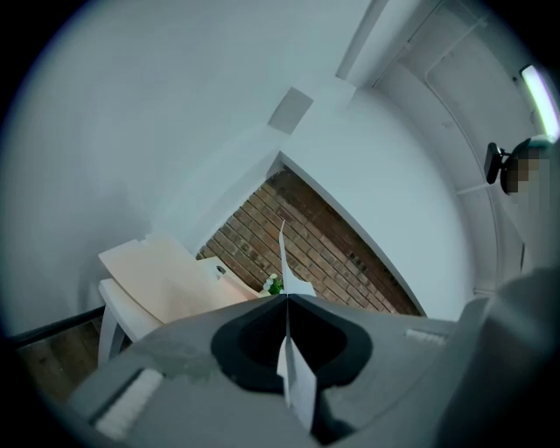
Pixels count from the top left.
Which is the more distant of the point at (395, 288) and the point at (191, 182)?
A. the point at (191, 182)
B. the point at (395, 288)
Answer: B. the point at (395, 288)
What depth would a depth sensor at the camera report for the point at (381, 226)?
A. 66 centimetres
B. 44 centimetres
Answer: A. 66 centimetres
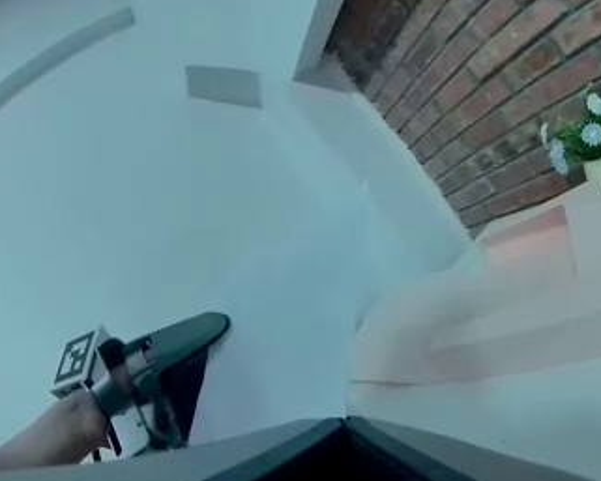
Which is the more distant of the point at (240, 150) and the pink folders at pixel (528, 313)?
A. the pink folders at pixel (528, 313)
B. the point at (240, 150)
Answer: B. the point at (240, 150)
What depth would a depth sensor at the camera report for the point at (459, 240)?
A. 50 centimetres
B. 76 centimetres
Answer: B. 76 centimetres
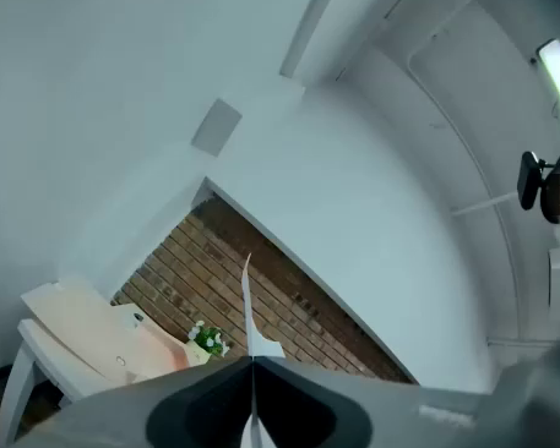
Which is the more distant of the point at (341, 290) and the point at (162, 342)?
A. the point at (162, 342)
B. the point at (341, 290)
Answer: B. the point at (341, 290)
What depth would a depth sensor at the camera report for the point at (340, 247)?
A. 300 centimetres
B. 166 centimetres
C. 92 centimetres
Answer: C. 92 centimetres
